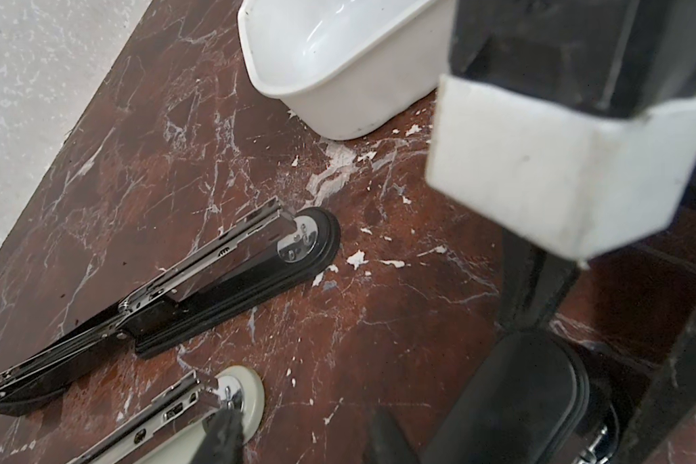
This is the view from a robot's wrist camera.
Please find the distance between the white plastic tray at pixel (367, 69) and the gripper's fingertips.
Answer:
about 19.0 centimeters
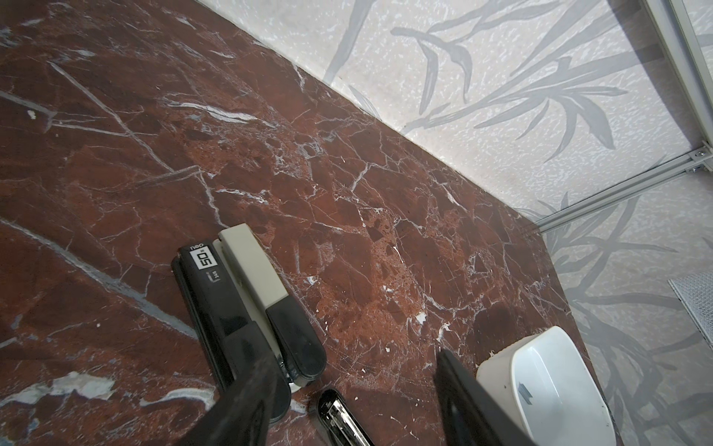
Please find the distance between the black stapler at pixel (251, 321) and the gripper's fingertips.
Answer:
about 12.8 centimeters
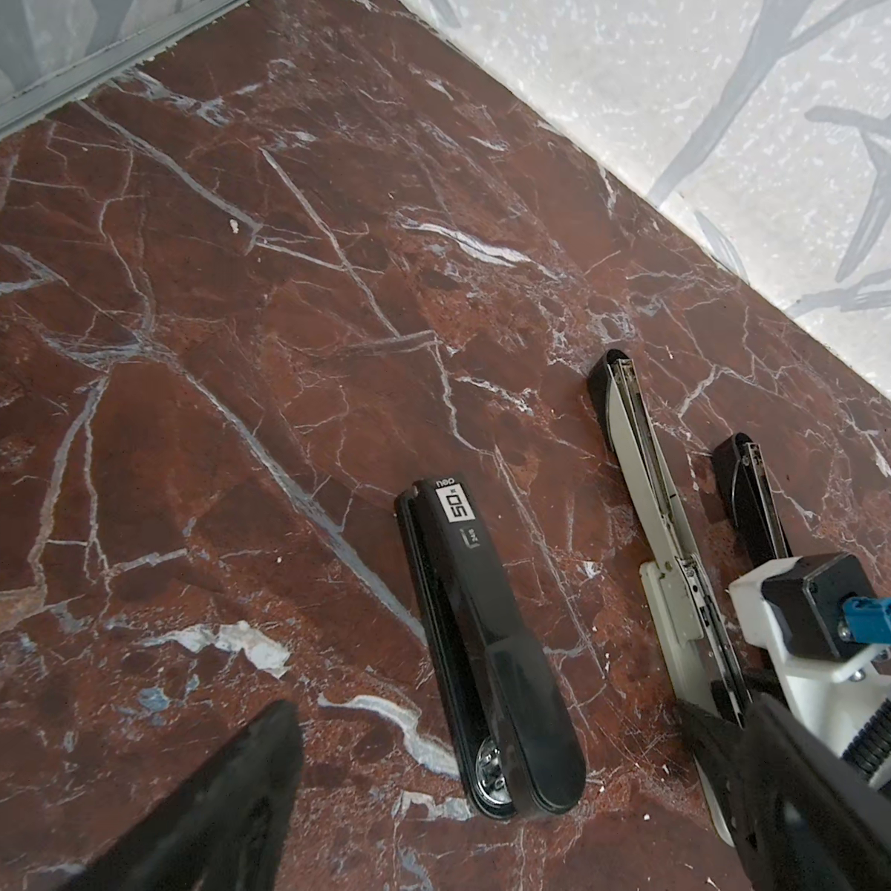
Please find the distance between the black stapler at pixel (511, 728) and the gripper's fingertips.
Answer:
about 11.9 centimeters
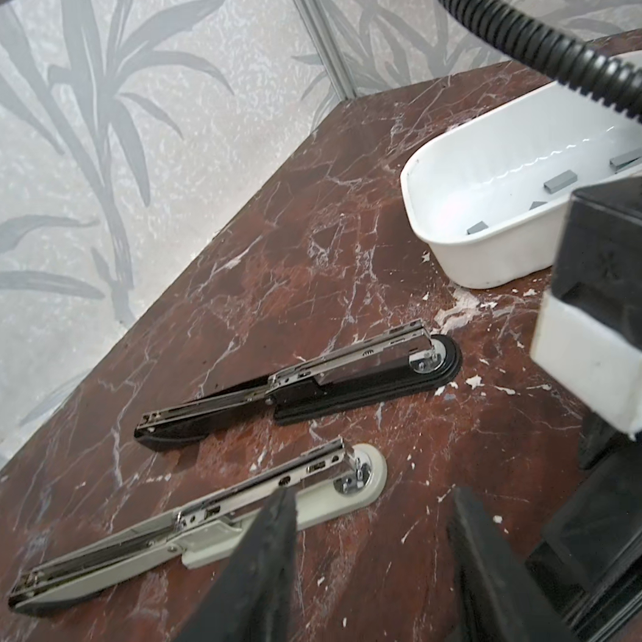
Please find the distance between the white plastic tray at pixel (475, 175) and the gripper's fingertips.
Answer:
about 37.5 centimeters
